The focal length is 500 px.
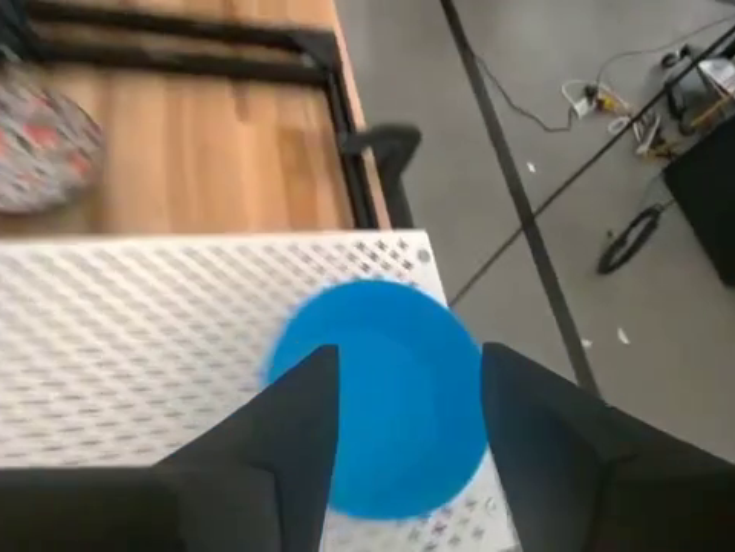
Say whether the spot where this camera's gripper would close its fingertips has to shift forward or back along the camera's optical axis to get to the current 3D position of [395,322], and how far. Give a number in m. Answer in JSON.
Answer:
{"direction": "forward", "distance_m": 0.186}

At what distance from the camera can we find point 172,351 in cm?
27.8

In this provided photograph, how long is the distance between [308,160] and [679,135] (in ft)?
8.350

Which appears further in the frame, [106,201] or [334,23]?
[334,23]

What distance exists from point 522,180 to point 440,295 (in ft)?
5.782

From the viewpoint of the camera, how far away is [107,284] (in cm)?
28.1

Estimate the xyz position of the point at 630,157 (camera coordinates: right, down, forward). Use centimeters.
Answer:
(120.8, -54.6, 226.8)

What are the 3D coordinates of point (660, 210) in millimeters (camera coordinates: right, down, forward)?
(1041, -231, 1749)

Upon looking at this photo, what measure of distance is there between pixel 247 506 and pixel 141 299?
0.265m

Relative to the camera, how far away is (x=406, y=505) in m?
0.237

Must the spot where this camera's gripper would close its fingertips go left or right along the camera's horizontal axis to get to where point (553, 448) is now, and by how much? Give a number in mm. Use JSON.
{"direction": "right", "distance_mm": 17}

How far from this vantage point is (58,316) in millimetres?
265

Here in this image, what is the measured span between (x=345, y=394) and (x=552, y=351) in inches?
59.27

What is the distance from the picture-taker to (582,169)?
2.091m

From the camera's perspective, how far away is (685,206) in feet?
7.241

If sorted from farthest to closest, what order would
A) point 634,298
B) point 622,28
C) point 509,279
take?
1. point 622,28
2. point 634,298
3. point 509,279

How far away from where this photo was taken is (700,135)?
7.972 ft

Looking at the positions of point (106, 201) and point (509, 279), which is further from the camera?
point (509, 279)

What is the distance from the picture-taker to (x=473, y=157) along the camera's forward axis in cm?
193.7

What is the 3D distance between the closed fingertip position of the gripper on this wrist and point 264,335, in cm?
20.4

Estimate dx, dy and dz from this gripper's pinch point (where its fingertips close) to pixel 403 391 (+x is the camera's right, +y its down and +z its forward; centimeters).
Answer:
(1.1, 4.9, 18.5)

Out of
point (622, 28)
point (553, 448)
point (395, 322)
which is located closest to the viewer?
point (553, 448)

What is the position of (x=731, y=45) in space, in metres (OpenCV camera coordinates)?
(2.011, -1.274, 2.720)

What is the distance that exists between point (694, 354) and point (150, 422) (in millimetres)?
2086

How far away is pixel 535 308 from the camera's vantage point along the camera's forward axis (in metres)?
1.699

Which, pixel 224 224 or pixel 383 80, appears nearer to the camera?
pixel 224 224

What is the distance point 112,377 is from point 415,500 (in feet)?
0.557
